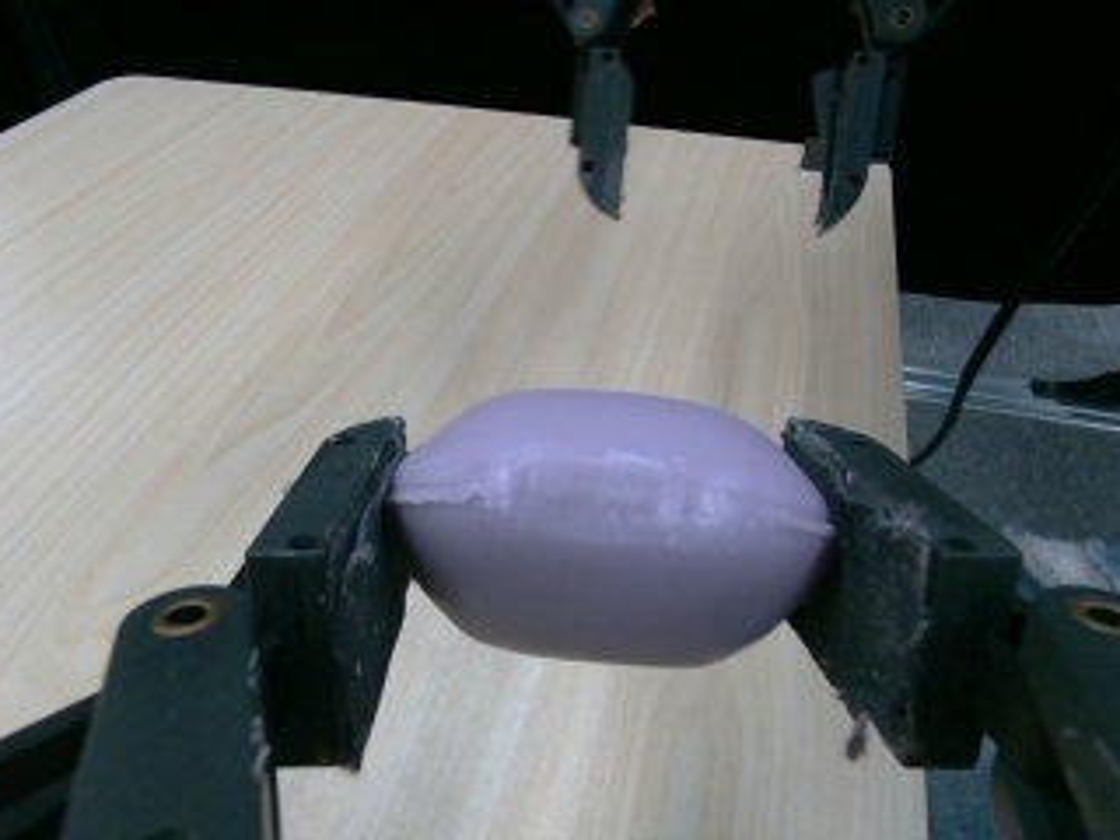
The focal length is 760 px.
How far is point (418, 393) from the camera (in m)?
0.331
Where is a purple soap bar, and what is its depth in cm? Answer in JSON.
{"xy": [617, 523], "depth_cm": 7.9}
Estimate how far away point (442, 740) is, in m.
0.221
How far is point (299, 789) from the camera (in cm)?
21.1
